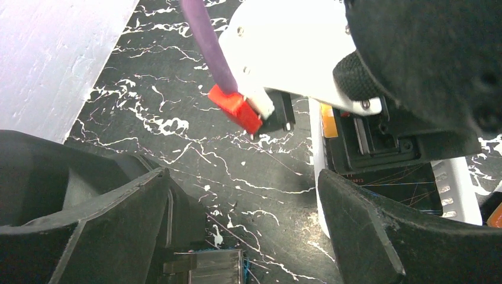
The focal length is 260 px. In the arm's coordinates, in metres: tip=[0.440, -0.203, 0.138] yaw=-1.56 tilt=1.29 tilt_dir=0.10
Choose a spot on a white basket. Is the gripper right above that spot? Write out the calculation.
White basket: pixel (460, 208)
Spot straight below the gripper: (278, 206)
Offset right in the picture ≈ 0.137 m
Offset up in the picture ≈ -0.013 m
Picture right, in the arm's axes = (cos(yaw), sin(yaw)) = (cos(-1.56), sin(-1.56)) = (0.011, -1.000)
Picture up, in the arm's axes = (-sin(yaw), cos(yaw)) = (1.000, 0.011)
Move = offset right · picture right + offset up · picture up = 0.137 · (0.011, -1.000) + (-0.013) · (1.000, 0.011) = (-0.011, -0.137) m
Goal = tip + move = (0.440, -0.203) + (-0.011, -0.137) = (0.429, -0.340) m
Length of the move = √((-0.011)² + (-0.137)²) = 0.137 m
Lined up (within 0.02 m)? 0.137 ≥ 0.02, so no
